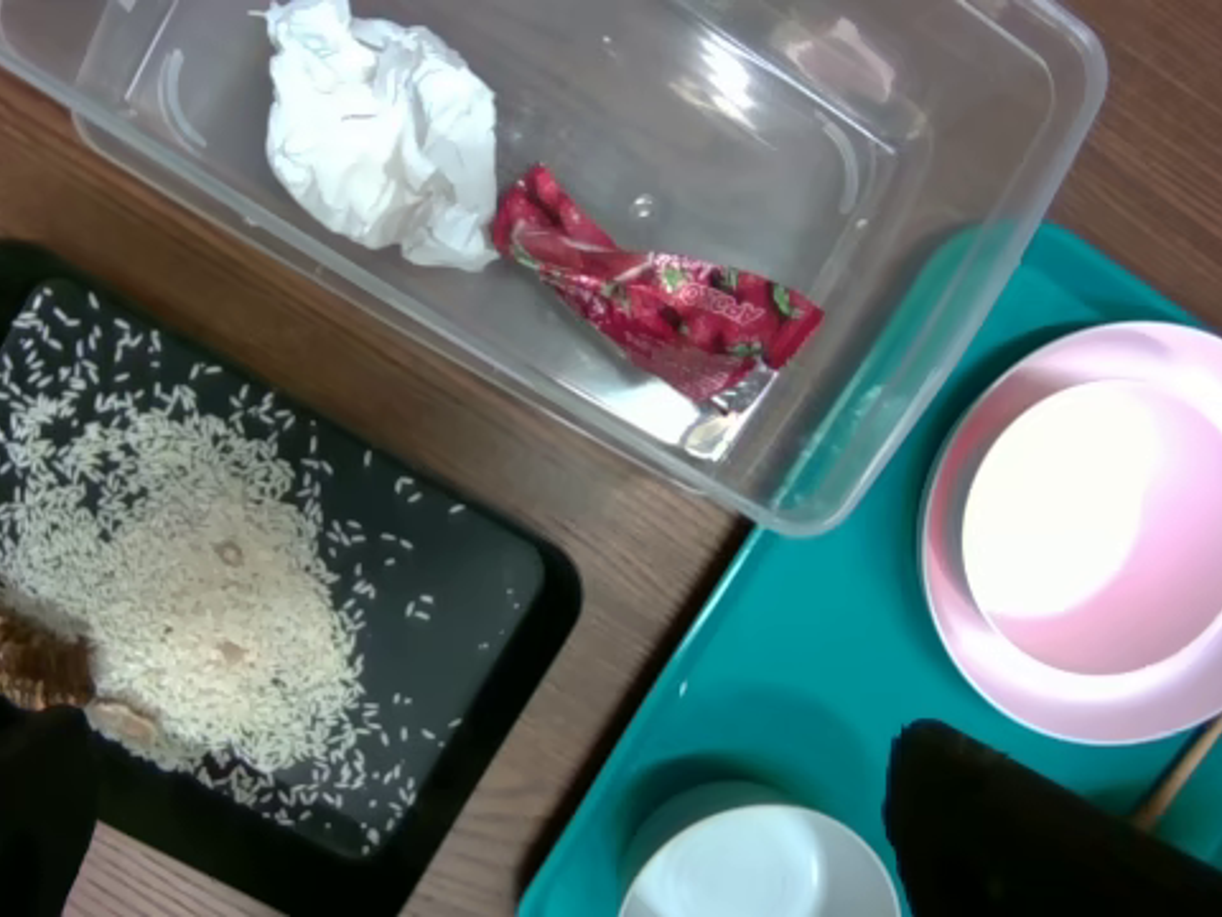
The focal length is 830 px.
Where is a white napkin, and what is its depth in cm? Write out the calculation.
Location: (383, 103)
Edges: (268, 137), (492, 133)
Apparent span = √((492 − 268)² + (137 − 133)²) = 224 px
Real span ≈ 8.4 cm
Distance from the camera = focal length × real span ÷ apparent span = 830 × 8.4 ÷ 224 = 31.1 cm
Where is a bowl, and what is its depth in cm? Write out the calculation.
Location: (739, 854)
Edges: (630, 849), (871, 849)
Apparent span = 871 − 630 = 241 px
Real span ≈ 10.0 cm
Distance from the camera = focal length × real span ÷ apparent span = 830 × 10.0 ÷ 241 = 34.4 cm
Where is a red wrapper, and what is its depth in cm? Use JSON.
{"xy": [701, 319], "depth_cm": 30.6}
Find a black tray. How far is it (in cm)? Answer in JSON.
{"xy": [462, 663], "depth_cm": 36.5}
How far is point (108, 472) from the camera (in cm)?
34.5
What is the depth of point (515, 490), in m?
0.361
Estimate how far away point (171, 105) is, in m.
0.332
